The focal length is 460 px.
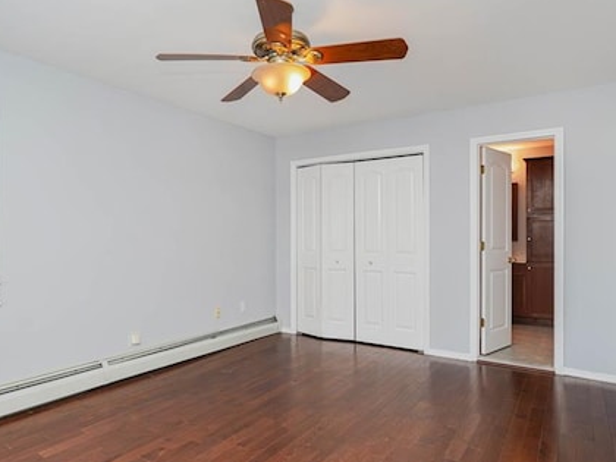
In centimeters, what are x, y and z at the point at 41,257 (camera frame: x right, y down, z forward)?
(-199, 20, 327)

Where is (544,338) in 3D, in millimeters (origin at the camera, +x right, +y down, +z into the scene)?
(2801, 1280, 5784)

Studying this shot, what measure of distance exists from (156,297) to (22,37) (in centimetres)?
236

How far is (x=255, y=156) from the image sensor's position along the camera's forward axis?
5.55 metres

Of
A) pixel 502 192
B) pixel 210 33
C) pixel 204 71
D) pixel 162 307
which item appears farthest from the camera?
pixel 502 192

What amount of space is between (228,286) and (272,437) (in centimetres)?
246

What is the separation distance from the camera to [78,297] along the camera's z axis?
351 cm

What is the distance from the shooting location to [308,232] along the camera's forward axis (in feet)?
18.8

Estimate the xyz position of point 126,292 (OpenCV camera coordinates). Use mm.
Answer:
(-1599, 541, 3918)

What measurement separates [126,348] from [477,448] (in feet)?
9.22

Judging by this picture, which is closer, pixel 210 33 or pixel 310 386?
pixel 210 33

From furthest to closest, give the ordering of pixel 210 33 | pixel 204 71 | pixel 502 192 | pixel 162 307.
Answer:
pixel 502 192 > pixel 162 307 > pixel 204 71 > pixel 210 33

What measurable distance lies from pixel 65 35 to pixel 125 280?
2.00 metres

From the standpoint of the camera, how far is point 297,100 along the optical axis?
4.31 metres

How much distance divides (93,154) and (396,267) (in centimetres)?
326

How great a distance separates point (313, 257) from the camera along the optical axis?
5691 millimetres

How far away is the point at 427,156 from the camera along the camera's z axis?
16.1 ft

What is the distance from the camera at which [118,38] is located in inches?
114

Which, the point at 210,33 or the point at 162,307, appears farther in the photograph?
the point at 162,307

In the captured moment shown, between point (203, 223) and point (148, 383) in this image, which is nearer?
point (148, 383)

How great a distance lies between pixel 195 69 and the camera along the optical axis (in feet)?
11.3

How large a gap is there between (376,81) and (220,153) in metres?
1.96

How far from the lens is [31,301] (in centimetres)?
319
